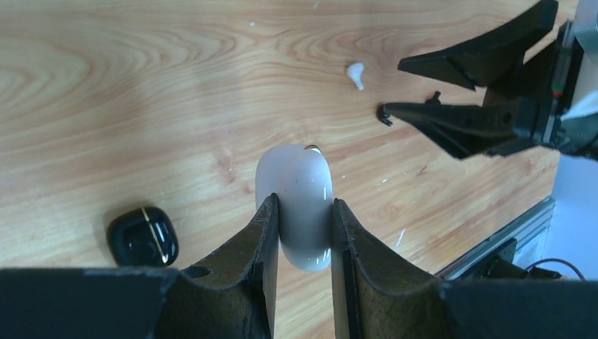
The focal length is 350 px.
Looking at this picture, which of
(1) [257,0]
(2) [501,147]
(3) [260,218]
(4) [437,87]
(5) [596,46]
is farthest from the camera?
(4) [437,87]

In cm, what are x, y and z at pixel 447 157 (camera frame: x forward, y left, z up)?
(49.0, -21.5, 1.7)

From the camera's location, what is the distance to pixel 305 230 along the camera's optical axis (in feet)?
0.441

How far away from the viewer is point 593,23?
0.504 ft

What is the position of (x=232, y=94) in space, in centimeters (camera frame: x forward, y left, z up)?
(27.9, 5.3, 6.0)

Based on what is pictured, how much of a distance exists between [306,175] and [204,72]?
0.166 metres

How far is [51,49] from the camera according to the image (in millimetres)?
207

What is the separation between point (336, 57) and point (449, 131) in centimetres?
12.7

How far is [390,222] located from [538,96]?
275mm

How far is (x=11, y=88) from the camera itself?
0.202 m

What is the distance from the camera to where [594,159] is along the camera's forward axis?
23.4cm

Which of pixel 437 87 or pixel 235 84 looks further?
pixel 437 87

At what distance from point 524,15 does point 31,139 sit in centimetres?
32.2

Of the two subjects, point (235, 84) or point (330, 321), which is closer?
point (235, 84)

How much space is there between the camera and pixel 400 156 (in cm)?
42.6

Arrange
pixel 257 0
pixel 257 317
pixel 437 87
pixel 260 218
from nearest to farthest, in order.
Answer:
pixel 257 317, pixel 260 218, pixel 257 0, pixel 437 87

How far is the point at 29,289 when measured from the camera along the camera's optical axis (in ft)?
0.110

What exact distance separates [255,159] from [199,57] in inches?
3.86

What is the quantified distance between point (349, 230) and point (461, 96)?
428 mm

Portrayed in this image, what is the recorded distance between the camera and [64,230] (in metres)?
0.240

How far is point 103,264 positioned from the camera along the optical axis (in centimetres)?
26.1

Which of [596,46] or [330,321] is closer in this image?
[596,46]

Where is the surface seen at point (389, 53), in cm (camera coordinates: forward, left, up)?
(36.4, -9.8, 12.4)
